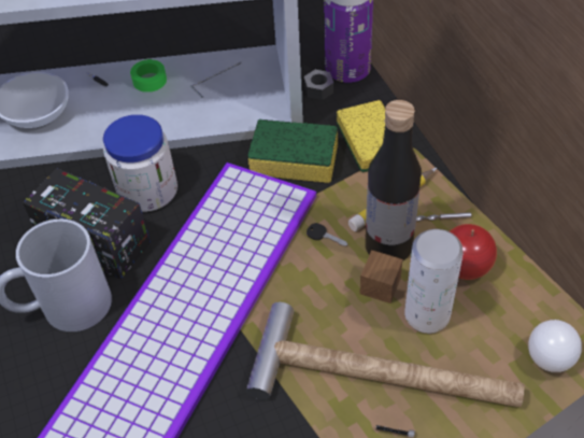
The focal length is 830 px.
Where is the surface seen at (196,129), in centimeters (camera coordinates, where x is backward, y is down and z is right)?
(-114.5, -12.2, -13.1)

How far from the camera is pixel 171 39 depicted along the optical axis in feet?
4.242

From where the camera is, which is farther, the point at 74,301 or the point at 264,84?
the point at 264,84

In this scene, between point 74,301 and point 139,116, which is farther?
point 139,116

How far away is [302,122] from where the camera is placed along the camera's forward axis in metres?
1.139

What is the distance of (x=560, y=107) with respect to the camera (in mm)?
1419

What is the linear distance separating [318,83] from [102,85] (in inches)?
12.21

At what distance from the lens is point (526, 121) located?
5.067 feet

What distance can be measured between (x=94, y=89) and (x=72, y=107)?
1.67 inches

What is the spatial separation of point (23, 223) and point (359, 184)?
1.421 ft

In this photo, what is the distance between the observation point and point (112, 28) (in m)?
1.314

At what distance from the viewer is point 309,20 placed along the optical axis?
1.310 m

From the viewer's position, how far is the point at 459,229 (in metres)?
0.964

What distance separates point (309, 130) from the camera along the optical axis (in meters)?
1.104

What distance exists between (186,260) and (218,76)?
0.330 m

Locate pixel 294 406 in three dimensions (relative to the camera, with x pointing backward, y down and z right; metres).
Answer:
(-0.898, 0.202, 0.003)
